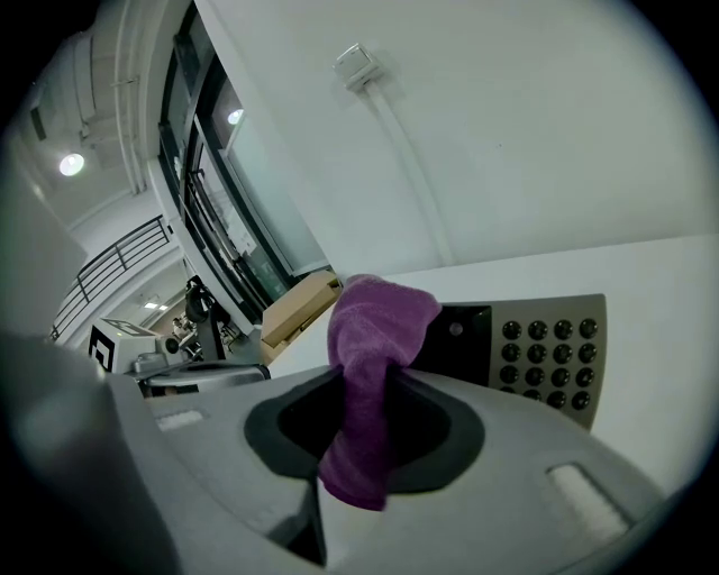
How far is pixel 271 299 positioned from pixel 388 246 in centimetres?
199.0

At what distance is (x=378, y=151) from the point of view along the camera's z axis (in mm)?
331

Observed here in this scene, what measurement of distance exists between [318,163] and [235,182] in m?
1.27

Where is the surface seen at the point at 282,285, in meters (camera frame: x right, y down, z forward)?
(-0.770, 0.004, 1.584)

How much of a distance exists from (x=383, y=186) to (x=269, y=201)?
109.6 centimetres

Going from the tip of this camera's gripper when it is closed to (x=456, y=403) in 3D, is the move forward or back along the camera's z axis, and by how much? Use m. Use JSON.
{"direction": "back", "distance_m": 0.049}

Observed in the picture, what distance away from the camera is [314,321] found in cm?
45.6

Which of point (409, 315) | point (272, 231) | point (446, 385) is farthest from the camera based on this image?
point (272, 231)

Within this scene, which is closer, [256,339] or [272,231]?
[272,231]

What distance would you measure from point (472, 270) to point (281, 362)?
1.530 feet

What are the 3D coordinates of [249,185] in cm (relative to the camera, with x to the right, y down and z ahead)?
(-88.6, -79.8, 110.3)

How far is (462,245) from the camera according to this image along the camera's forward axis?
360 millimetres

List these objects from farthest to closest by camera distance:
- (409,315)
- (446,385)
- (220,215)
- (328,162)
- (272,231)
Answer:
(220,215) → (272,231) → (328,162) → (409,315) → (446,385)

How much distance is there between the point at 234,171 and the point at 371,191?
1.48 m

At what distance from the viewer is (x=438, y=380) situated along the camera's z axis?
3.10 inches

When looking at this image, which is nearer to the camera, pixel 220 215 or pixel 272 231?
pixel 272 231

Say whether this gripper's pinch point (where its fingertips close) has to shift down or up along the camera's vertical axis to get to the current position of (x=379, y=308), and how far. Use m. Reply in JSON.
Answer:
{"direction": "up", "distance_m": 0.039}

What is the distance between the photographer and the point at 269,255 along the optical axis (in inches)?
51.57

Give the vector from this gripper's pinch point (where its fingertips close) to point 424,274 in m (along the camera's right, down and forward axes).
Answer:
(0.160, -0.079, 0.290)

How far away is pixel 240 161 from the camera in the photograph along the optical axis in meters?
0.99

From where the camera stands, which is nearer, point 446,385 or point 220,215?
point 446,385

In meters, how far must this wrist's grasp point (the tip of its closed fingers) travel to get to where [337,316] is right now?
0.03

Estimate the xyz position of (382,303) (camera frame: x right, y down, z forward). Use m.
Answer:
(0.013, 0.011, 0.105)

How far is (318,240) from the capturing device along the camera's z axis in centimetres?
56.6

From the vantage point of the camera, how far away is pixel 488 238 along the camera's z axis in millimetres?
319

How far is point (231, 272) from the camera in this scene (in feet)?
7.52

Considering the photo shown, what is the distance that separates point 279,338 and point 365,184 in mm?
482
